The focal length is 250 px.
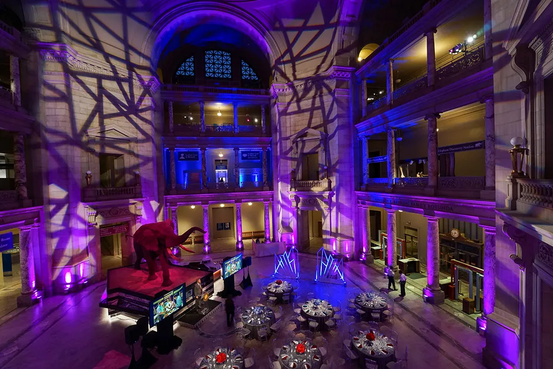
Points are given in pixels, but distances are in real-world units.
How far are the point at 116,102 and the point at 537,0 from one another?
19.7m

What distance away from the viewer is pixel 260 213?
26.0 meters

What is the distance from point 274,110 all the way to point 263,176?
5653 mm

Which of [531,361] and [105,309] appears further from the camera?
[105,309]

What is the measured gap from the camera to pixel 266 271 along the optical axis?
54.4 feet

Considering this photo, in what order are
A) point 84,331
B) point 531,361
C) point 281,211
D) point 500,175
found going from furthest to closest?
1. point 281,211
2. point 84,331
3. point 500,175
4. point 531,361

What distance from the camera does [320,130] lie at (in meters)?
18.9

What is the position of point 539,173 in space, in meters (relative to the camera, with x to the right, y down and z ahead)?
(6.13, -0.26, 5.94)

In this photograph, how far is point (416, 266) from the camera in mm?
16062

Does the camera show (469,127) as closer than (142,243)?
No

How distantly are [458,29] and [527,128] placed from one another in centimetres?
920

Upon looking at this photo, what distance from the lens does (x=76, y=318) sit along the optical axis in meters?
11.3

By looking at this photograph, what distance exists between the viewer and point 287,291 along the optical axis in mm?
12312

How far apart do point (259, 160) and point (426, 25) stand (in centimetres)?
1599

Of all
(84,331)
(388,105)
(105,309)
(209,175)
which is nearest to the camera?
(84,331)

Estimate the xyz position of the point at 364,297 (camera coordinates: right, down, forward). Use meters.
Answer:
(3.86, 4.96, 11.14)

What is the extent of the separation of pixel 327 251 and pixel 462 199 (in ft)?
33.1

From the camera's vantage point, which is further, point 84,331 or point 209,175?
point 209,175

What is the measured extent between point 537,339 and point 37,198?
20.4m

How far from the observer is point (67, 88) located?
14.1 metres

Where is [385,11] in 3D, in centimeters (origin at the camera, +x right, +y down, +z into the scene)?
(767, -1218, 1797)

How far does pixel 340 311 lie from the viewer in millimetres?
11141

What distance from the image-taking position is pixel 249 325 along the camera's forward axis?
9.54m
